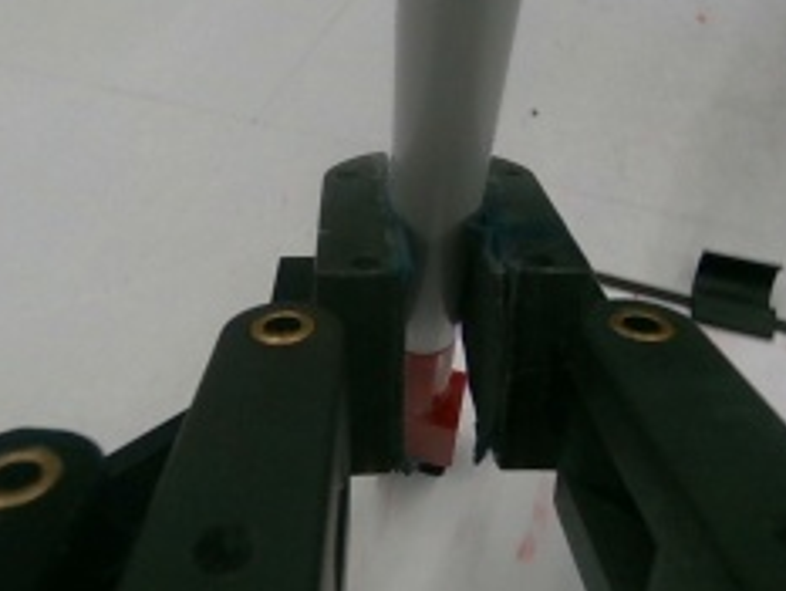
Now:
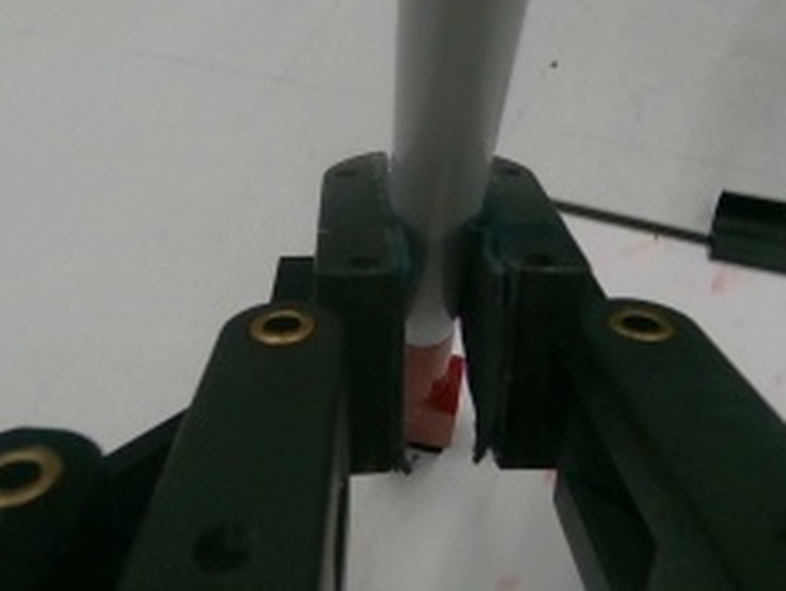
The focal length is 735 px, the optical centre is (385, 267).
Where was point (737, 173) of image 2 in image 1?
[718, 232]
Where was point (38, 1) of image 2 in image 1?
[12, 33]
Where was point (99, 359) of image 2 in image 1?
[53, 414]
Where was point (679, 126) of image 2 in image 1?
[660, 180]
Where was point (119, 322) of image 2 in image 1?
[76, 374]
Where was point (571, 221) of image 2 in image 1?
hidden
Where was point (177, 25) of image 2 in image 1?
[152, 61]
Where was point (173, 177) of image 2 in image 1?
[141, 220]
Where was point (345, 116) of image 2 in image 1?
[321, 161]
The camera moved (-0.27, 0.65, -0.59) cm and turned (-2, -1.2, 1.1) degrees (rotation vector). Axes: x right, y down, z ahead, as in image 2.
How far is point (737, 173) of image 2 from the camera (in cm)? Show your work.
Same point in image 1: (718, 232)
Lens distortion: small
With the camera's turn undone = (718, 232) rotated by (2, 1.2, -1.1) degrees = (737, 199)
Shift in y = 199 - 173 = 26 px
Pixels from centre = 199 - 267 = -68 px
Depth = (focal length * move down - pixels from centre * move ahead) / shift = (735 * 0.65 - (-68) * (-0.59)) / 26 = (477.75 - 40.12) / 26 = 437.63 / 26 = 16.8 cm
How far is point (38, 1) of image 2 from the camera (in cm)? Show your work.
Same point in image 1: (12, 33)
Lens distortion: small
With the camera's turn undone = (12, 33) rotated by (2, 1.2, -1.1) degrees = (22, 14)
Shift in x = 22 - 38 = -16 px
Pixels from centre = 22 - 385 = -363 px
Depth = (focal length * move right - pixels from centre * move ahead) / shift = (735 * (-0.27) - (-363) * (-0.59)) / (-16) = (-198.45 - 214.17) / (-16) = -412.62 / (-16) = 25.8 cm
